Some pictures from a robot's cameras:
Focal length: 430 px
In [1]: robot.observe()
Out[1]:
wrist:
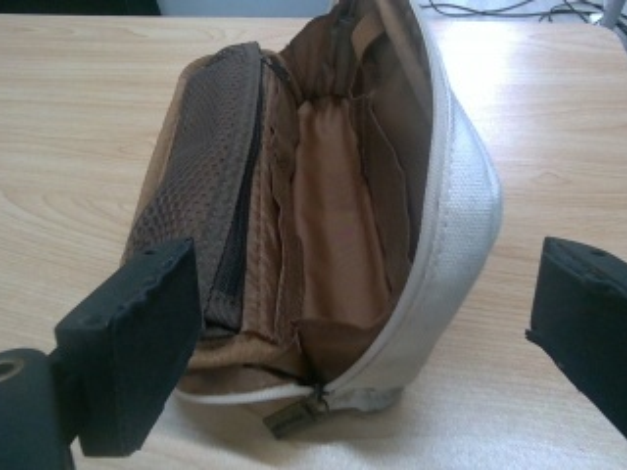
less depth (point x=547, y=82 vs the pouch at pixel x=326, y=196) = the pouch at pixel x=326, y=196
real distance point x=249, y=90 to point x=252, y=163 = 5.3 cm
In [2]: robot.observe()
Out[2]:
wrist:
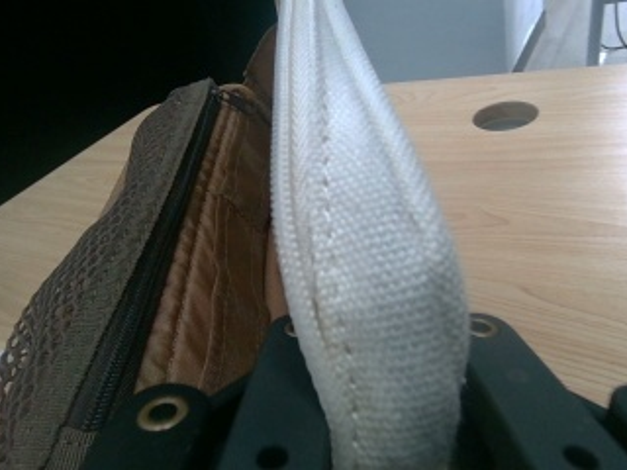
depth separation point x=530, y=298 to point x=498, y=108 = 15.2 cm
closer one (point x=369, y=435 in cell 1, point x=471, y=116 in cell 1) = point x=369, y=435 in cell 1
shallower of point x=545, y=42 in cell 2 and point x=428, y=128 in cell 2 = point x=428, y=128 in cell 2
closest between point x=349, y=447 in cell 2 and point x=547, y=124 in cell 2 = point x=349, y=447 in cell 2
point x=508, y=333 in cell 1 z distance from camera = 18.0 cm
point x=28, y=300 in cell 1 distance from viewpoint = 21.7 cm
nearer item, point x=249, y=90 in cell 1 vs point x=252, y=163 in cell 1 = point x=252, y=163 in cell 1
